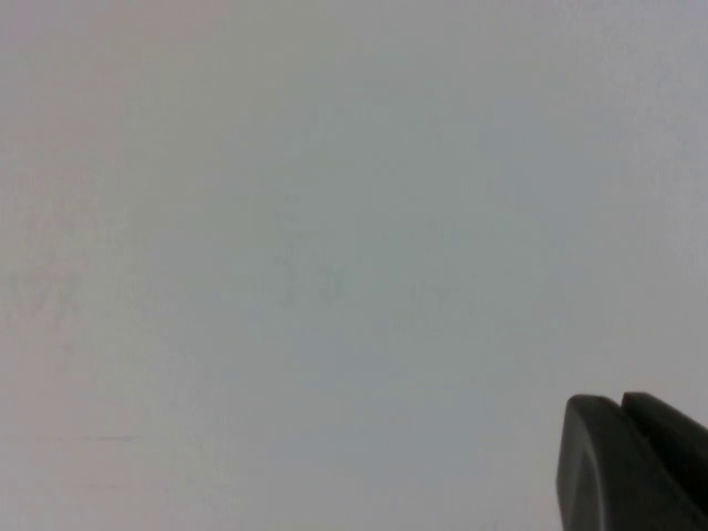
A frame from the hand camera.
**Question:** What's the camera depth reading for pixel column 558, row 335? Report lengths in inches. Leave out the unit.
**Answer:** 14.0

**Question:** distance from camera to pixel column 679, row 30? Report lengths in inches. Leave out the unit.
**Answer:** 14.2

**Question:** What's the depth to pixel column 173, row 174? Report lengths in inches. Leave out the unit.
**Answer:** 14.2

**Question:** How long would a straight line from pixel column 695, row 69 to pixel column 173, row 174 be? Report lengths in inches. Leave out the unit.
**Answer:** 11.2

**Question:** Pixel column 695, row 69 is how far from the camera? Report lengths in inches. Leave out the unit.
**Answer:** 14.1

